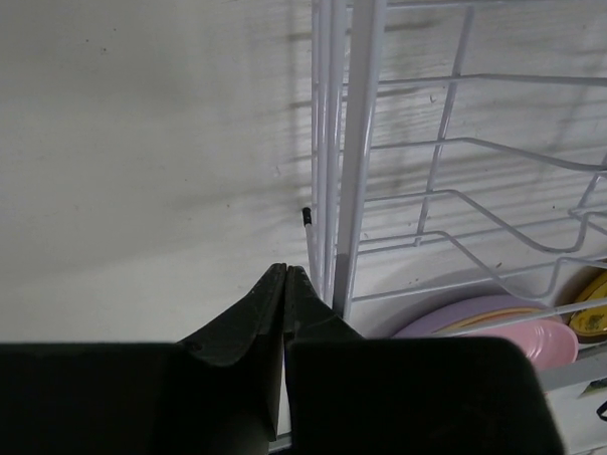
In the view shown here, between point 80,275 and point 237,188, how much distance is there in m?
0.107

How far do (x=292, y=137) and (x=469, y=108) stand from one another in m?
0.097

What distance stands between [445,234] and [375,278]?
5.8 centimetres

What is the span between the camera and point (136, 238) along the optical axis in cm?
21.7

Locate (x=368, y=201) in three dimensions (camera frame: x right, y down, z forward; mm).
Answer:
(38, -15, 234)

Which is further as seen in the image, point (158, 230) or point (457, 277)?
point (457, 277)

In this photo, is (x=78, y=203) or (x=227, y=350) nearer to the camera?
(x=227, y=350)

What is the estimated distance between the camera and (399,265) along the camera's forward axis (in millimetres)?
284

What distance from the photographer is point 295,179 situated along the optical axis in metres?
0.215

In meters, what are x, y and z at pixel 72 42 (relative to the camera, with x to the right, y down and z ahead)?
(-0.089, -0.071, 0.149)

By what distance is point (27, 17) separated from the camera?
0.463 ft

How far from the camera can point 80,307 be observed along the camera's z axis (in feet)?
0.792

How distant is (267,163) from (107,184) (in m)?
0.080

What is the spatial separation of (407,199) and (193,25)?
0.502 feet

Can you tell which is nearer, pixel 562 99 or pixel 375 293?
pixel 562 99

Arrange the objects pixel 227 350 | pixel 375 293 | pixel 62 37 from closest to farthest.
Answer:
1. pixel 227 350
2. pixel 62 37
3. pixel 375 293

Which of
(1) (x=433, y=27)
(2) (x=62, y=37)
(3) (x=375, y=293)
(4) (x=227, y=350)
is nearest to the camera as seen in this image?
(4) (x=227, y=350)

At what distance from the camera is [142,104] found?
17.0 centimetres

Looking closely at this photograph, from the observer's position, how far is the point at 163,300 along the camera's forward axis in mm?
254

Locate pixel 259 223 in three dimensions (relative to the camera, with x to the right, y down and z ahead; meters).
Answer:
(-0.025, -0.002, 0.229)

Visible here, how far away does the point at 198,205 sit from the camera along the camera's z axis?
21.2cm

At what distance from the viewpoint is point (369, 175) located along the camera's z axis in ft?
0.735

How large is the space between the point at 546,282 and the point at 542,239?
0.216 feet
